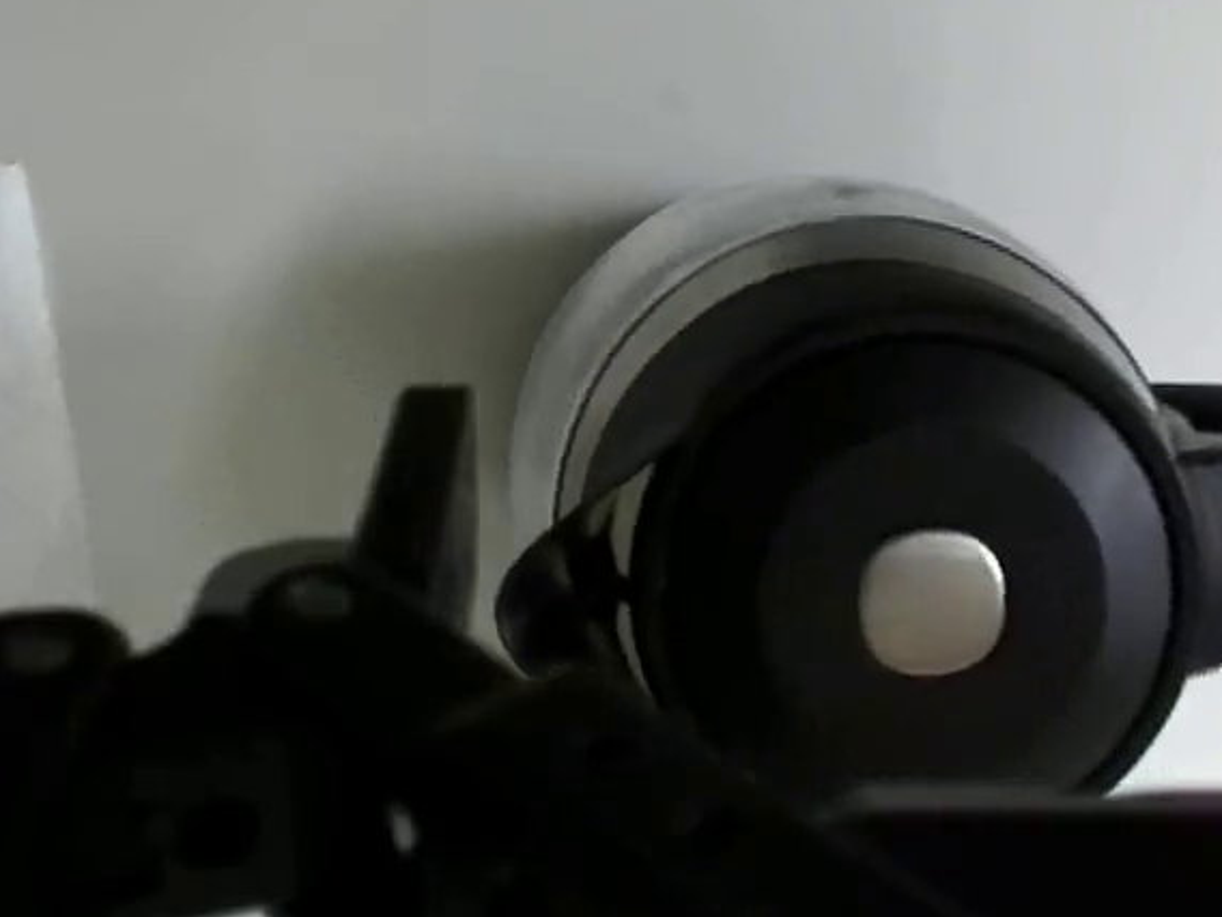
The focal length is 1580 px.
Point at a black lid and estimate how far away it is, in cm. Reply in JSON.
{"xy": [913, 431], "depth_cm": 28.0}
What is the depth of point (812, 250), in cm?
31.9
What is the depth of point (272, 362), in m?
0.50
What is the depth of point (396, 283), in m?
0.50
